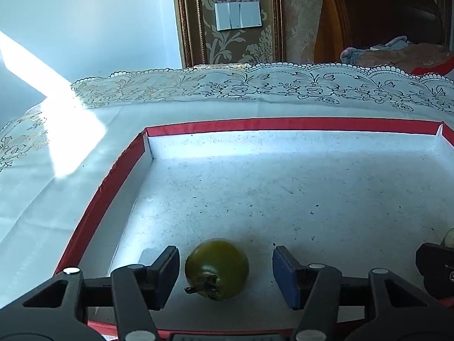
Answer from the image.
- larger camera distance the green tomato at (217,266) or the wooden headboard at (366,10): wooden headboard
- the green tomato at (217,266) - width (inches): 1.3
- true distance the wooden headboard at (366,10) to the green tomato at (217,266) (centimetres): 140.2
